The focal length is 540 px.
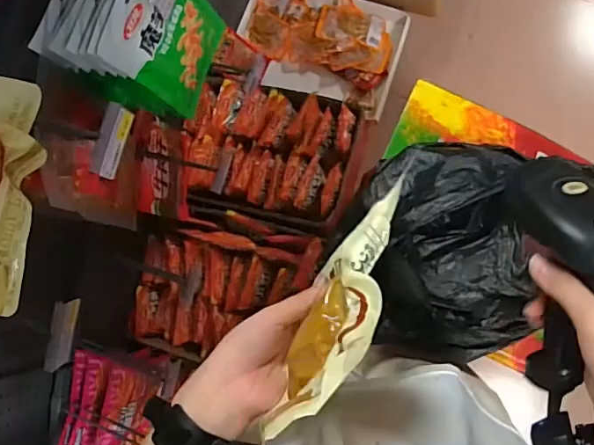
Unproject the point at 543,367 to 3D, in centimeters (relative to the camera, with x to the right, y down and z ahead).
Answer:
(18.1, 10.3, 35.9)

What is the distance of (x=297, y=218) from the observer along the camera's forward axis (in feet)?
3.414

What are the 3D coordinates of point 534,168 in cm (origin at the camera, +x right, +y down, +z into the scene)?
(14.7, -3.8, 31.8)

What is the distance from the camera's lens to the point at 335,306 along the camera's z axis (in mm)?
327

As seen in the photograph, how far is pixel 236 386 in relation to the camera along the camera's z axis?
1.217 ft

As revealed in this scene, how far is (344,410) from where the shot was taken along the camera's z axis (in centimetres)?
43.8

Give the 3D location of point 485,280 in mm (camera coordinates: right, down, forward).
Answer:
(235, 68, 646)

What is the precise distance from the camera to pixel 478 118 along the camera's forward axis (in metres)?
0.676

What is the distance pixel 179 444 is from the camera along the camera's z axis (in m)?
0.353

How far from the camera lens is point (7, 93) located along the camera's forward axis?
13.89 inches

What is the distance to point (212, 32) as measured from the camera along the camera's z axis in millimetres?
693

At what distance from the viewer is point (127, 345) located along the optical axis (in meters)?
1.093

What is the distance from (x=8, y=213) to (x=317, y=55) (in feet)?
3.143
